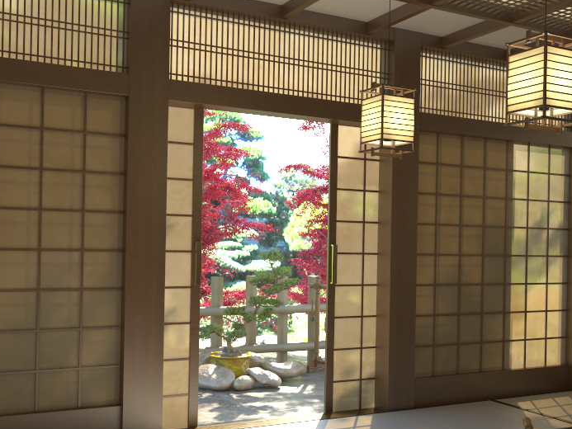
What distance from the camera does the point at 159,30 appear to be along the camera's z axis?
193 inches

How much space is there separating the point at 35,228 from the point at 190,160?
114 cm

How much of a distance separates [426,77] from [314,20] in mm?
1123

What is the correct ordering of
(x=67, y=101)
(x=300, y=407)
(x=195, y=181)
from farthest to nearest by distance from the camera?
(x=300, y=407), (x=195, y=181), (x=67, y=101)

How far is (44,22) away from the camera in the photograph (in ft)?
15.3

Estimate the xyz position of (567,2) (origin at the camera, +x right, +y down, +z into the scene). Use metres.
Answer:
(1.84, -1.39, 4.75)

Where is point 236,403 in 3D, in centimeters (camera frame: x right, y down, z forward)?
(-43, 164, 632)

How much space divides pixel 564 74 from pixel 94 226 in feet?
10.0

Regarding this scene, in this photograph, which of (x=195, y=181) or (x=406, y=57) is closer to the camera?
(x=195, y=181)

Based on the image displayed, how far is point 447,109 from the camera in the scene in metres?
6.05

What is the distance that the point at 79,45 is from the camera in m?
4.76

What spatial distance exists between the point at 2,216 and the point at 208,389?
120 inches

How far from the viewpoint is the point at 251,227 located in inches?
336

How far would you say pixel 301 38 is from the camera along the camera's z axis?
5463 mm

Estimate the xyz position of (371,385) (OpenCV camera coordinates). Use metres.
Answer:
(0.68, 1.37, 5.78)

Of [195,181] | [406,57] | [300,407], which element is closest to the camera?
[195,181]

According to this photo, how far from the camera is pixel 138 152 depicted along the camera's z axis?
481 cm

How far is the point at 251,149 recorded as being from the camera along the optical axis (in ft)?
39.5

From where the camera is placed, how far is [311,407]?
618 centimetres

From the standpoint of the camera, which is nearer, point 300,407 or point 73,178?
point 73,178

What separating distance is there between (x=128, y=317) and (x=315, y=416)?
1666 millimetres

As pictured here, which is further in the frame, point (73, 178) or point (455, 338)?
point (455, 338)

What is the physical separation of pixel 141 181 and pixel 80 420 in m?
1.56
